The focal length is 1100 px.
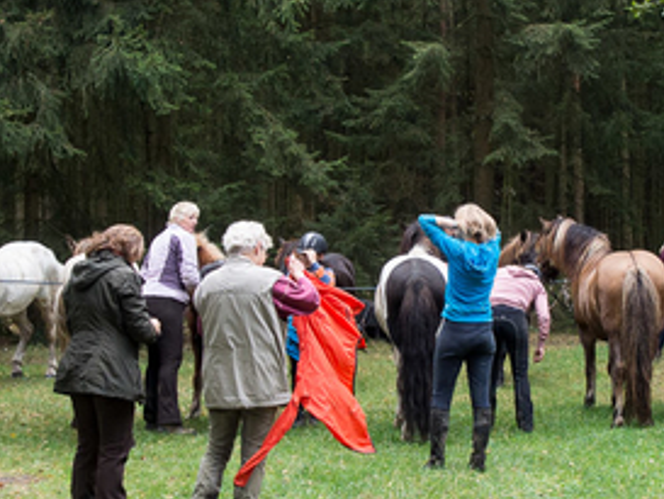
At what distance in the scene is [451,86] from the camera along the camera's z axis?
2109 cm

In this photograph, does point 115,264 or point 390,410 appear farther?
point 390,410

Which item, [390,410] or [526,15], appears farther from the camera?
[526,15]

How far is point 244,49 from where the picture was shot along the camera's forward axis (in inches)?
726

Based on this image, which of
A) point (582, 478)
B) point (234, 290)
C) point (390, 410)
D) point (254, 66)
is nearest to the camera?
point (234, 290)

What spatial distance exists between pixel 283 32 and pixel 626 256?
9.30 meters

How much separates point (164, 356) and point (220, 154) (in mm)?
9101

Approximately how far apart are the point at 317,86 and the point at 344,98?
586mm

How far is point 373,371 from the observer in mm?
14709

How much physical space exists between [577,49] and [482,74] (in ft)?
7.10

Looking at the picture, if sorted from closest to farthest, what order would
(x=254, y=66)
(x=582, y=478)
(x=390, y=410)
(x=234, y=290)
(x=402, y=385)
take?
(x=234, y=290) → (x=582, y=478) → (x=402, y=385) → (x=390, y=410) → (x=254, y=66)

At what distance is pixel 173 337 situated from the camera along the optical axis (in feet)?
31.4

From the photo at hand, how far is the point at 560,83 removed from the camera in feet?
69.0

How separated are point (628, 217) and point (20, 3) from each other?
13.0 metres

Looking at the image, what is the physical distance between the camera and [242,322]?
5982 millimetres

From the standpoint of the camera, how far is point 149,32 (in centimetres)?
1721

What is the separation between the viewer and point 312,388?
6346 mm

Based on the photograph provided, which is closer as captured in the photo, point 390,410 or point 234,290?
point 234,290

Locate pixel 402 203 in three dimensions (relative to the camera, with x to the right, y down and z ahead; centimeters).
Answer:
(143, -94, 2209)

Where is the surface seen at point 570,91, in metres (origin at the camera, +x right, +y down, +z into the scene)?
(4.66, -3.09, 21.15)

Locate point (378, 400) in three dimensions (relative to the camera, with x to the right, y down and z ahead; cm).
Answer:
(50, 159, 1192)

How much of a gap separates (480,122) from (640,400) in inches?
443

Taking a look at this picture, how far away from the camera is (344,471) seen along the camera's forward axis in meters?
8.03
